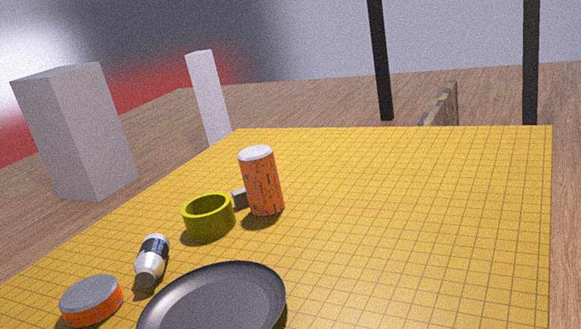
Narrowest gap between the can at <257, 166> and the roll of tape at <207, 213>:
3 cm
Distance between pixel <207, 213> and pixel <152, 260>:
13 cm
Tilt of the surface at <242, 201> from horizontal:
90°
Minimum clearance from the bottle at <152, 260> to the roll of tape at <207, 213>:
5 cm
